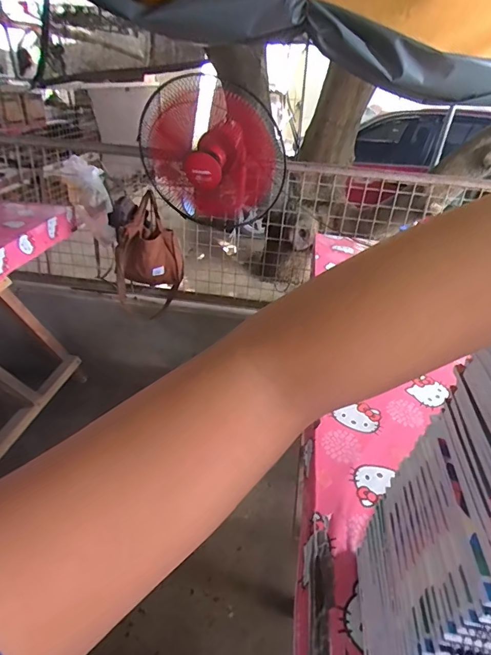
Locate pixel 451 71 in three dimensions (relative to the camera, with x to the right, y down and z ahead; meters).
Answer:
(0.707, -0.878, 1.390)

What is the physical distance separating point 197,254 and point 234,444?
1581 mm

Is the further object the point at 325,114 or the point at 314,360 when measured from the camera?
the point at 325,114

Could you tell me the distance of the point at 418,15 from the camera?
4.558 feet

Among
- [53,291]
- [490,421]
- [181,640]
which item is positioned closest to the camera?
[490,421]

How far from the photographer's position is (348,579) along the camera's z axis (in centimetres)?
46.4

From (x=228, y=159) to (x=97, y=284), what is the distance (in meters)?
0.867

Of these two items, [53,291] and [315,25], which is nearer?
[315,25]

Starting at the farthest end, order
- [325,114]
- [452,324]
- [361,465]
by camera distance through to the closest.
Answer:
[325,114]
[361,465]
[452,324]

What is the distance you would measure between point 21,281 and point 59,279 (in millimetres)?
189

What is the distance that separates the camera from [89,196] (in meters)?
1.531

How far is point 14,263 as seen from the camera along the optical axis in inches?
49.67

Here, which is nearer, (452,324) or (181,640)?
(452,324)

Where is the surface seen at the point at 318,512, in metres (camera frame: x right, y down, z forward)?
(0.096, 0.244, 0.535)

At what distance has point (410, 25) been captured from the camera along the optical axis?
141.2 centimetres

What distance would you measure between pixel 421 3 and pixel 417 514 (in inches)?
65.73

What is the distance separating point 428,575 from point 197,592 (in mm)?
1139

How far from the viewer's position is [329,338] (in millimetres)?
189

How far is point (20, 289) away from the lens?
5.941ft

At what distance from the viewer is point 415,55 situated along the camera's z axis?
4.506 feet

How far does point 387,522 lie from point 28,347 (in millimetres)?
1587

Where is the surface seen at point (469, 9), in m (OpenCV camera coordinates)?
(0.759, -1.076, 1.372)

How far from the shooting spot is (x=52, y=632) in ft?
0.465
